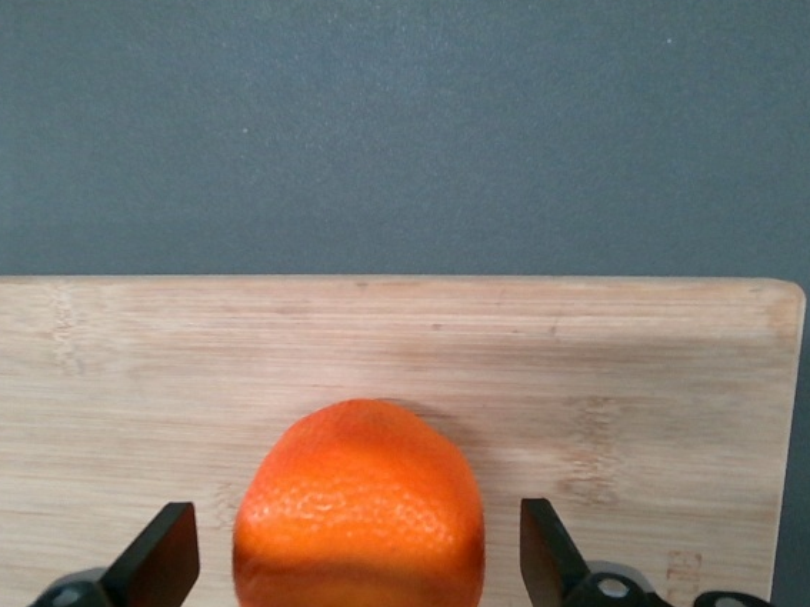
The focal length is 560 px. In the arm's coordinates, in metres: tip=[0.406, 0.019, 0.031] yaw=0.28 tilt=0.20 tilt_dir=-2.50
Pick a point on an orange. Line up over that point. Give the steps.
Orange: at (357, 534)
Spot straight below the gripper: (361, 536)
Error right in the picture ≈ 0.008 m
Error up in the picture ≈ 0.021 m
Picture right, in the arm's axes = (cos(yaw), sin(yaw)) = (cos(0.28), sin(0.28)) = (0.961, 0.276)
Picture up, in the arm's axes = (-sin(yaw), cos(yaw)) = (-0.276, 0.961)
Move = error right × picture right + error up × picture up = 0.008 × (0.961, 0.276) + 0.021 × (-0.276, 0.961) = (0.002, 0.022) m
Goal = tip + move = (0.406, 0.019) + (0.002, 0.022) = (0.408, 0.041) m
Length of the move = √(0.002² + 0.022²) = 0.022 m
Lined up already (within 0.02 m)? 0.022 ≥ 0.02, so no
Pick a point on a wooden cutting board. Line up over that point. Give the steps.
Wooden cutting board: at (97, 400)
Spot straight below the gripper: (361, 536)
Error right in the picture ≈ -0.103 m
Error up in the picture ≈ 0.032 m
Picture right, in the arm's axes = (cos(yaw), sin(yaw)) = (cos(0.28), sin(0.28)) = (0.961, 0.276)
Picture up, in the arm's axes = (-sin(yaw), cos(yaw)) = (-0.276, 0.961)
Move = error right × picture right + error up × picture up = -0.103 × (0.961, 0.276) + 0.032 × (-0.276, 0.961) = (-0.108, 0.002) m
Goal = tip + move = (0.406, 0.019) + (-0.108, 0.002) = (0.298, 0.021) m
Length of the move = √((-0.108)² + 0.002²) = 0.108 m
Lined up already (within 0.02 m)? 0.108 ≥ 0.02, so no
